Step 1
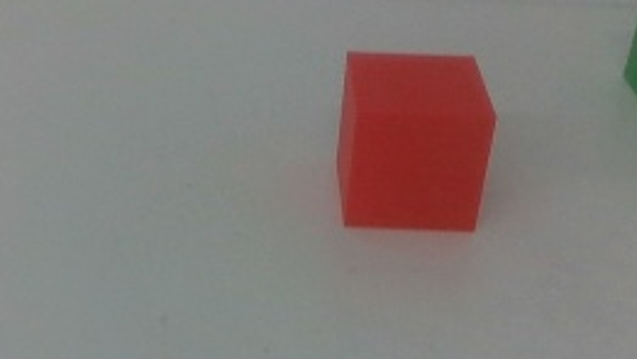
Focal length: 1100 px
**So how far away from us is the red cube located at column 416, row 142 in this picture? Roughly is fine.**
0.41 m

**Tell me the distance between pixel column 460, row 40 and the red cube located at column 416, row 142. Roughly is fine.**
0.20 m

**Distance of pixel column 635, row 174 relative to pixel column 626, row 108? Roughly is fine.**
0.06 m

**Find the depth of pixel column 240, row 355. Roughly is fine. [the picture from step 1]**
0.36 m

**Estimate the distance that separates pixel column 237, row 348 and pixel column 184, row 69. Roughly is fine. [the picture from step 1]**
0.22 m

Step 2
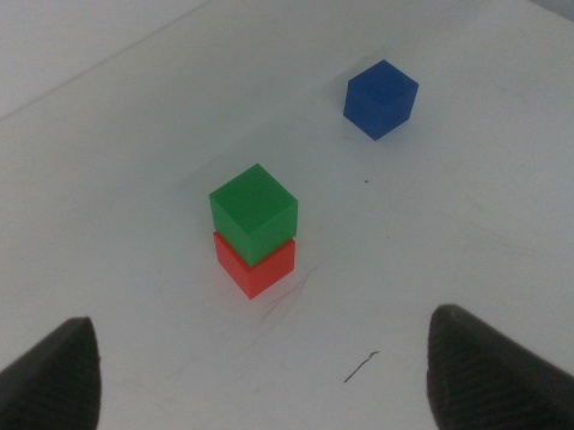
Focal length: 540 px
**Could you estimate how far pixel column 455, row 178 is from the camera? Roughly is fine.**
0.56 m

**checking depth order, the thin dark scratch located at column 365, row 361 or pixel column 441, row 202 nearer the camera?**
the thin dark scratch located at column 365, row 361

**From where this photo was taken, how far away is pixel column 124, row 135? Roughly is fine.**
0.61 m

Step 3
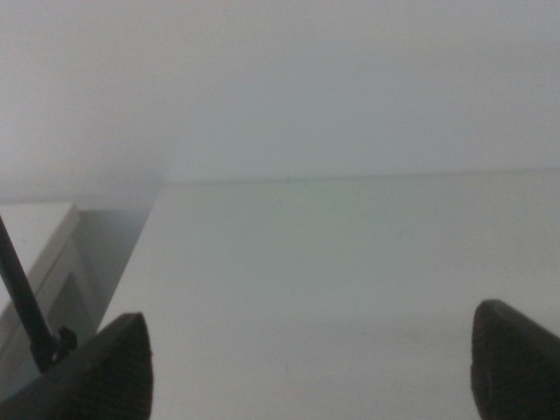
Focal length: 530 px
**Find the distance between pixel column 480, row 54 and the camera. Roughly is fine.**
0.59 m

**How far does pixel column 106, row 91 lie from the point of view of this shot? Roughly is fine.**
0.65 m

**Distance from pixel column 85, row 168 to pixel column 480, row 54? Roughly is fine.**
0.51 m

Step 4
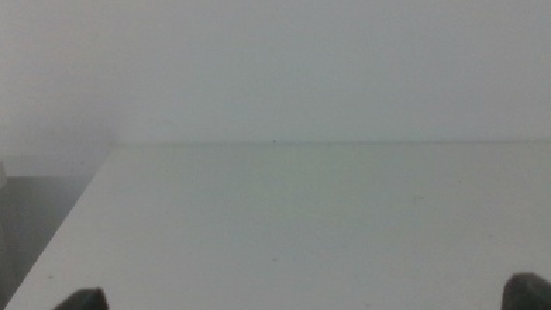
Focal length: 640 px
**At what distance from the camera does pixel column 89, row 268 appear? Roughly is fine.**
0.48 m

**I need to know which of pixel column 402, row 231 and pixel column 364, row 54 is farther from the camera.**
pixel column 364, row 54

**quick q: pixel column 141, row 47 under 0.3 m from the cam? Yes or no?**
no

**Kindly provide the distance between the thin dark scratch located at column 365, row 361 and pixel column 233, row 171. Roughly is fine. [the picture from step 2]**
0.24 m

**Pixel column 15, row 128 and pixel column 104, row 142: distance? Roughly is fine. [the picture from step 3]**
0.11 m

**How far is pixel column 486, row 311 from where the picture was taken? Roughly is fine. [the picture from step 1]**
0.39 m

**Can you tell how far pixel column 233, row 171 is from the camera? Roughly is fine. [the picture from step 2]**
0.58 m

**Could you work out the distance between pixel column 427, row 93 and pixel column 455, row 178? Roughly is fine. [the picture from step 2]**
0.12 m

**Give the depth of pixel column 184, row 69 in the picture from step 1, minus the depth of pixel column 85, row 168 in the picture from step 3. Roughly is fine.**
-0.16 m

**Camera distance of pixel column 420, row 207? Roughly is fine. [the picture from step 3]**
0.62 m

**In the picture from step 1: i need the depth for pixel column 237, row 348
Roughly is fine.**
0.36 m

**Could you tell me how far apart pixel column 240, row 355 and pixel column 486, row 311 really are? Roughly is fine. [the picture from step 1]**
0.09 m

